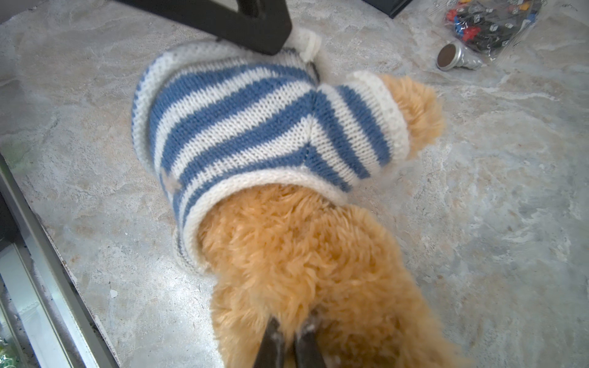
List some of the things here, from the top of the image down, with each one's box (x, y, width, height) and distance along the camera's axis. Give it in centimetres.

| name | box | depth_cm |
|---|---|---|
| clear plastic bag | [444, 0, 98, 61] | 26.9 |
| blue striped knitted sweater | [132, 29, 277, 240] | 9.0 |
| silver metal cap | [437, 41, 46, 30] | 25.7 |

